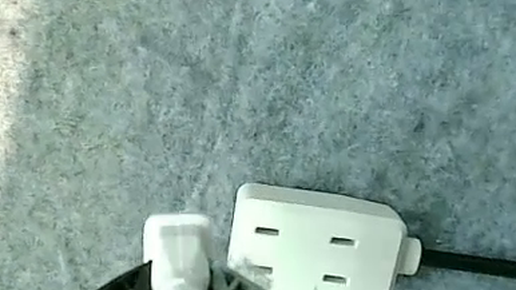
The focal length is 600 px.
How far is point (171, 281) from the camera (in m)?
0.13
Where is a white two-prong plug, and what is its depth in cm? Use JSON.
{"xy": [174, 257], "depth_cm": 13.2}
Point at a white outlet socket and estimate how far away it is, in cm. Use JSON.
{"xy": [317, 243], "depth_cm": 17.7}
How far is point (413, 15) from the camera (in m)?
0.17
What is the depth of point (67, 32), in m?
0.19
